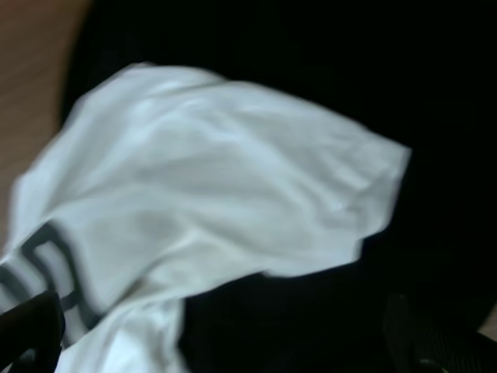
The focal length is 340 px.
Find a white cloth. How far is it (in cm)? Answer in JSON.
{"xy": [205, 181], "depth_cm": 23.8}
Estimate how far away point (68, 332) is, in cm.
25.0
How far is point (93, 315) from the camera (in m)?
0.246
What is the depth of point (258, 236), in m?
0.230
